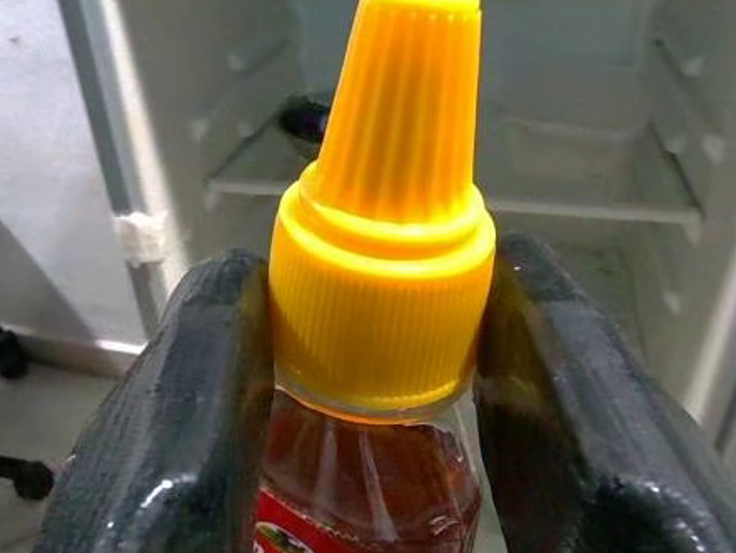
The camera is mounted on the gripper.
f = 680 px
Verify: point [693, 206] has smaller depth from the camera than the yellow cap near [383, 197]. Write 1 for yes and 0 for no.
0

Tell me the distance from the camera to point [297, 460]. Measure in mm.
The depth at point [297, 460] is 92mm.

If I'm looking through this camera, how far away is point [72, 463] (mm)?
Judging by eye, point [72, 463] is 60mm from the camera.

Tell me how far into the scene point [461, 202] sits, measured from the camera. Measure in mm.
The picture puts point [461, 202] at a depth of 77mm.

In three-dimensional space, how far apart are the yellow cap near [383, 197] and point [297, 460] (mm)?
In the real scene, the yellow cap near [383, 197] and point [297, 460] are separated by 40mm, point to point.

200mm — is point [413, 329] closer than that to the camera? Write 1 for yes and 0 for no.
1

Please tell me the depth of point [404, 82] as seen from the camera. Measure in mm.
In camera coordinates, point [404, 82] has a depth of 68mm.

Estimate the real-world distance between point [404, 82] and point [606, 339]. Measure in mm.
Measured point to point, point [404, 82] and point [606, 339] are 33mm apart.

